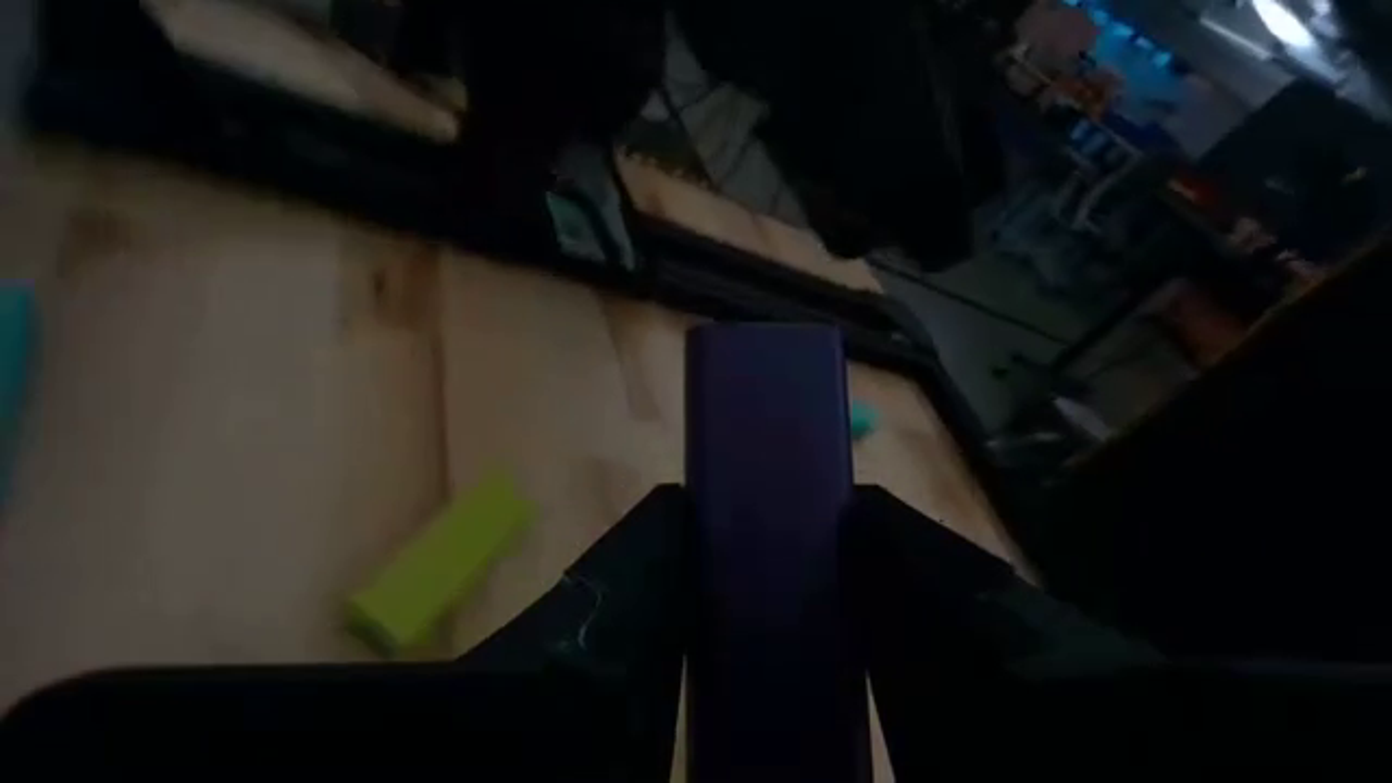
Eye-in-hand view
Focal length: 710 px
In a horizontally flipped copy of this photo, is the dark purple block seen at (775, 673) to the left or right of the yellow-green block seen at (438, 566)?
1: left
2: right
1
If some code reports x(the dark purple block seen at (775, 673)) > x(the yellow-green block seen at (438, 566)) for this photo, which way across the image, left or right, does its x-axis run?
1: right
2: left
1
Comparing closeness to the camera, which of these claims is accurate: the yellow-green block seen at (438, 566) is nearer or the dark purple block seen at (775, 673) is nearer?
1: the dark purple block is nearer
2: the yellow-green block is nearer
1
